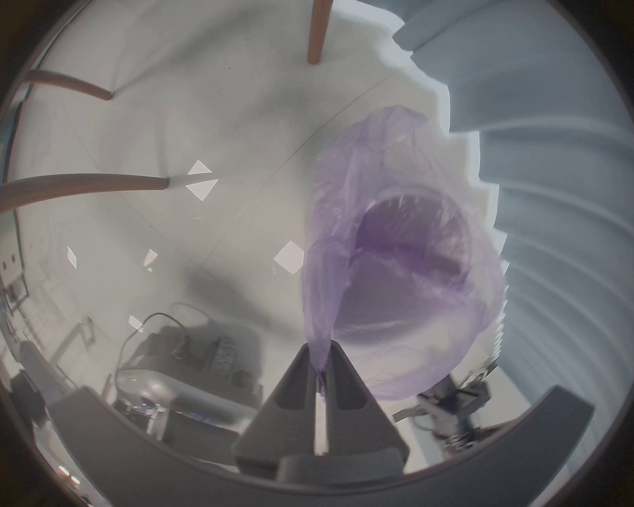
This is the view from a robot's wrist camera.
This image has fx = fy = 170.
nearer the camera, the spot at pixel (x=292, y=291) or the spot at pixel (x=217, y=138): the spot at pixel (x=217, y=138)
the spot at pixel (x=211, y=339) camera distance: 473 millimeters
larger camera distance the spot at pixel (x=261, y=298) or the spot at pixel (x=281, y=224): the spot at pixel (x=261, y=298)
